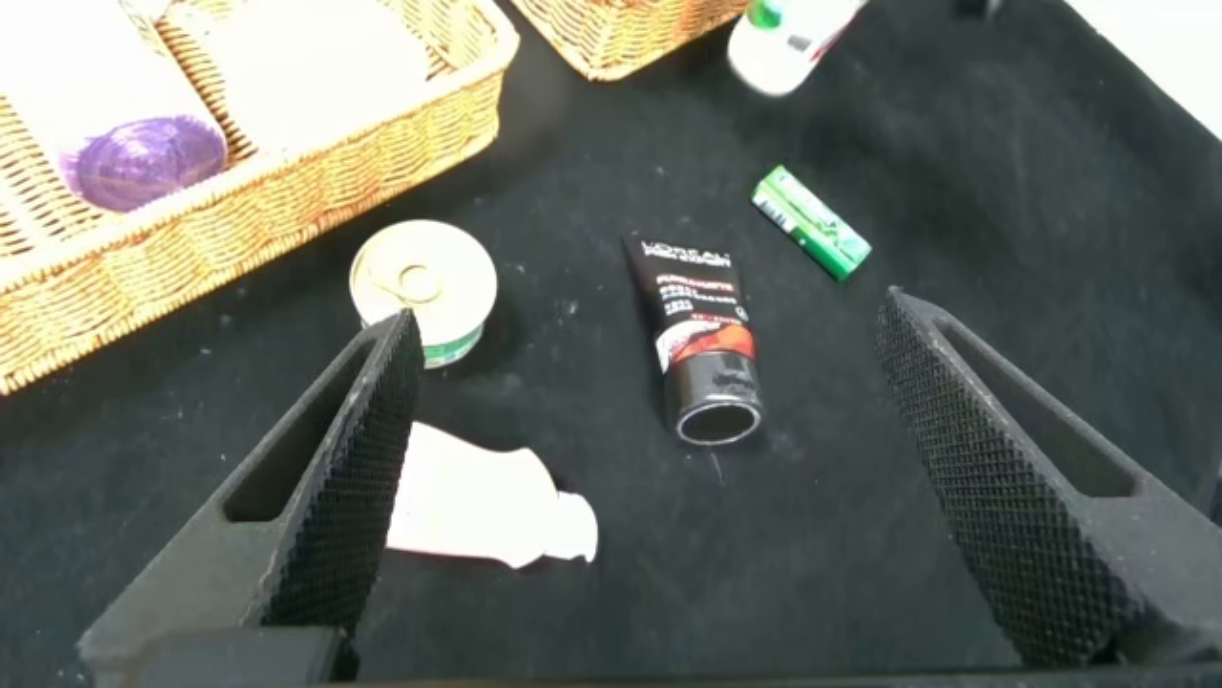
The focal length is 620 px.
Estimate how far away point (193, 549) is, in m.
0.071
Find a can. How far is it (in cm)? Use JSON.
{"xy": [422, 266], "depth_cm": 28.8}
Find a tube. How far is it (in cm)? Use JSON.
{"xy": [690, 287], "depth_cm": 33.4}
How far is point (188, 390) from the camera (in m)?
0.274
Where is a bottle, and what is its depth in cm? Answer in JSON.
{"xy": [482, 507], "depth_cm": 25.8}
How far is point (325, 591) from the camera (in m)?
0.081
